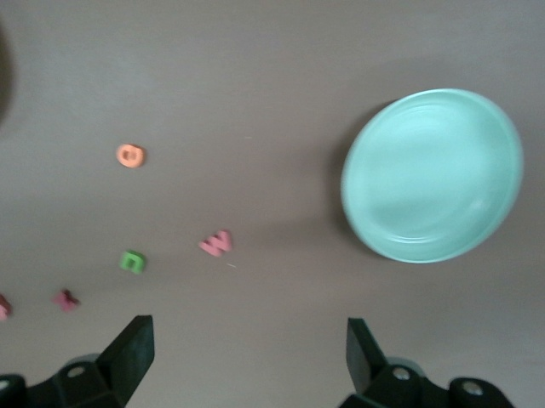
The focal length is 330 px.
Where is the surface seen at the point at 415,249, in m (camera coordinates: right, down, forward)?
(0.171, 0.054, 0.400)

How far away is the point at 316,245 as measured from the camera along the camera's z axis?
0.41 m

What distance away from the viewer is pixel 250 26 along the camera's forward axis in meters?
0.34

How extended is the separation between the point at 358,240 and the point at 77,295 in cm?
36.3

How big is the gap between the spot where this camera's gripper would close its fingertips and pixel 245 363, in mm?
331

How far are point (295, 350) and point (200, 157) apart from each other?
11.29 inches

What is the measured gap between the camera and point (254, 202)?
391 mm

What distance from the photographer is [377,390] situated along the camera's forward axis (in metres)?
0.10

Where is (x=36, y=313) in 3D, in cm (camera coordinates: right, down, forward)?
(-30.9, 14.0, 42.2)

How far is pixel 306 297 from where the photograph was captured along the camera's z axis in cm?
42.7

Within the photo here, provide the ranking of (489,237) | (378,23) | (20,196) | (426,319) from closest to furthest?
(378,23)
(20,196)
(489,237)
(426,319)

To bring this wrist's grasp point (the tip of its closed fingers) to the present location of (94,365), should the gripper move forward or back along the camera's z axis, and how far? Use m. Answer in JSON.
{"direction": "back", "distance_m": 0.053}

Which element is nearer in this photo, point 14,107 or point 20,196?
point 14,107

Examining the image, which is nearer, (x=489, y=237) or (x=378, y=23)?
(x=378, y=23)

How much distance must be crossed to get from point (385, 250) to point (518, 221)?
176mm

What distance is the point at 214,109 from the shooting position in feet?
1.18

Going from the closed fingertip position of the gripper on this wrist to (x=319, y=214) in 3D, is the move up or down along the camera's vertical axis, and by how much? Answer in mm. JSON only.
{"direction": "up", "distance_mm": 49}

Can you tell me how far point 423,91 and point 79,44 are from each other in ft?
1.21

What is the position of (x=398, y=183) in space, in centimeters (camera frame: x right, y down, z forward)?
(14.6, -2.6, 38.5)

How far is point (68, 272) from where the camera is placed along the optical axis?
40.8cm

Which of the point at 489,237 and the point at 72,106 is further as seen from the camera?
the point at 489,237

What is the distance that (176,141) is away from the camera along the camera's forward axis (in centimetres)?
36.8

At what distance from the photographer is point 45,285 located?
41.1cm

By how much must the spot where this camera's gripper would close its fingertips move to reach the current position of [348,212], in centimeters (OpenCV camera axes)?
(9.5, -5.1, 21.2)

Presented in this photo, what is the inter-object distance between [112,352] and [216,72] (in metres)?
0.30

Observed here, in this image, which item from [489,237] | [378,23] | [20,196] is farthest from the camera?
[489,237]

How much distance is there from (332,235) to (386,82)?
185 mm
